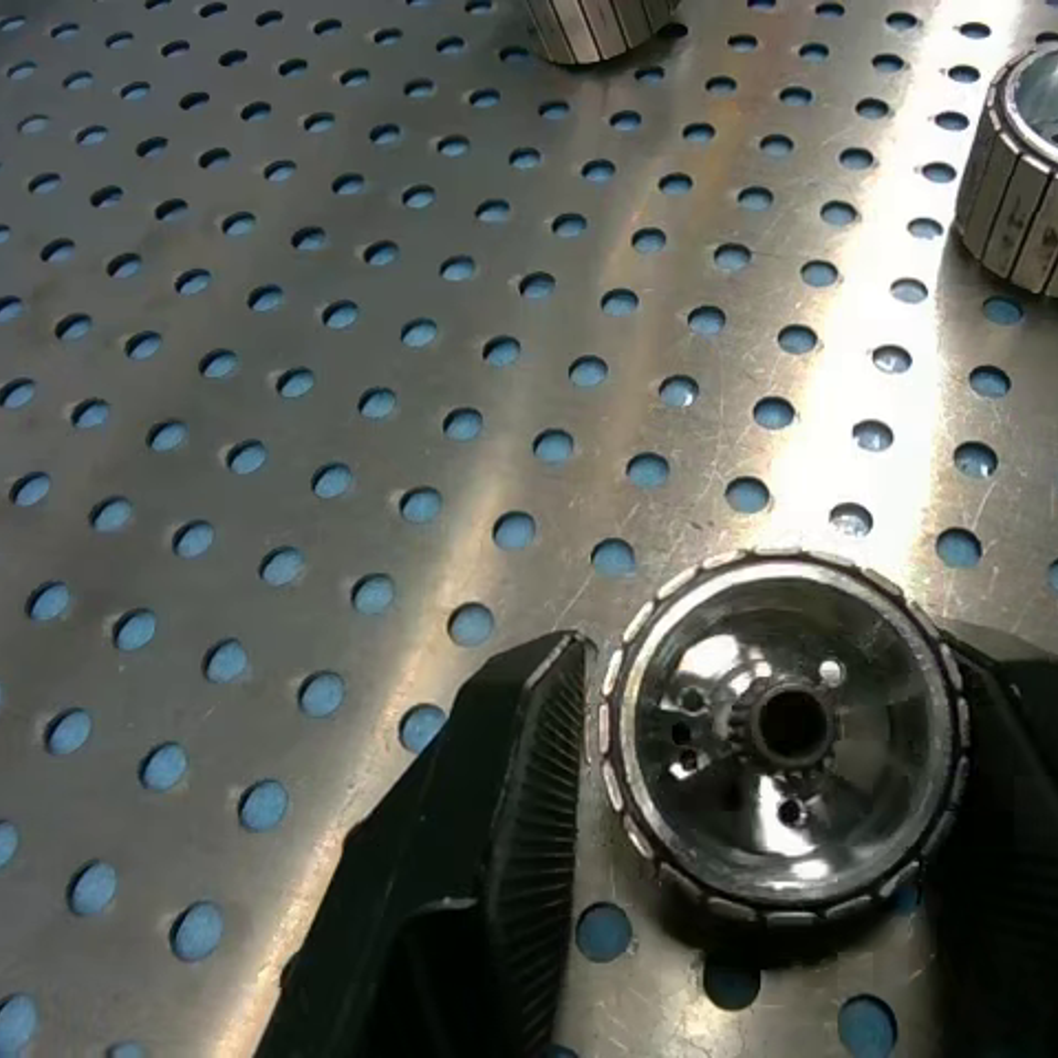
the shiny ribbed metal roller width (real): 0.039 m.
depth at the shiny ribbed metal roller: 0.093 m.
